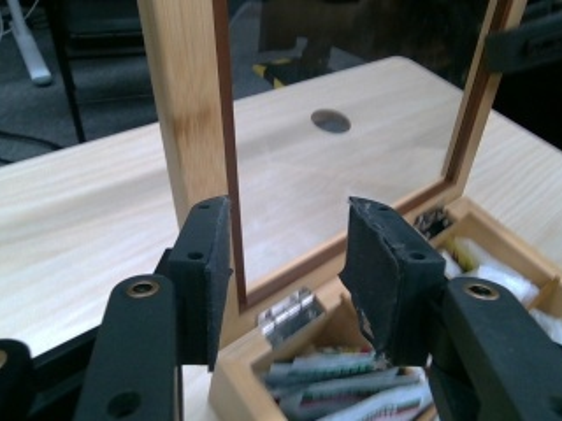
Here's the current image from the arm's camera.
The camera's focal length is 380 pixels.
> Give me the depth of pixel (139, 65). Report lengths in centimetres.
161.7 cm
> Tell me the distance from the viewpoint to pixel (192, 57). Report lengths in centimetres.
11.6 cm
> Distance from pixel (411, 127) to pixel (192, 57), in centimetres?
15.8 cm
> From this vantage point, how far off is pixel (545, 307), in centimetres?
27.4 cm
